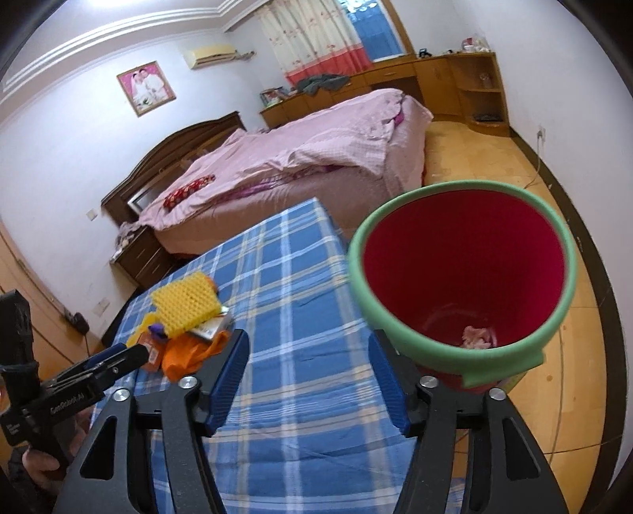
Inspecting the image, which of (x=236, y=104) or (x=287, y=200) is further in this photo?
(x=236, y=104)

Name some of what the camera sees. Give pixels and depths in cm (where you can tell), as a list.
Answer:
- pink crumpled scrap (478, 335): 32.4 cm
- cable (539, 158)

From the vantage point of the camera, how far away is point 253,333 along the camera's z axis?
0.27 m

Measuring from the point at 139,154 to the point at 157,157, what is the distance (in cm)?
21.2

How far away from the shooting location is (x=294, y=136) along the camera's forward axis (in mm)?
1378

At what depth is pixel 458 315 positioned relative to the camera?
359mm

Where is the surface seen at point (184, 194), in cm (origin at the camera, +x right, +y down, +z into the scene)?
(-89.2, -53.8, 150.6)

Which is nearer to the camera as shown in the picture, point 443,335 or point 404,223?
point 404,223

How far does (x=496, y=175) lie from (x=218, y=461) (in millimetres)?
1762

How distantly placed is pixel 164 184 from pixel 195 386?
2513 millimetres

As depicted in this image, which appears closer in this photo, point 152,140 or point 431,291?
point 431,291

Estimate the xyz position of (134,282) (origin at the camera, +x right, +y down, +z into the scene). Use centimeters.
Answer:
(-148.7, 10.1, 167.0)

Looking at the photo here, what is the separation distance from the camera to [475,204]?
0.26 m

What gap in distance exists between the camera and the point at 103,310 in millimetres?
1564

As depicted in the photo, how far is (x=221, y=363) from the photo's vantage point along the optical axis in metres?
0.09

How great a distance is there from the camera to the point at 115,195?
62.97 inches

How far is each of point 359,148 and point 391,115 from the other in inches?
23.23

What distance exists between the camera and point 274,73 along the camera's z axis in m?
2.78
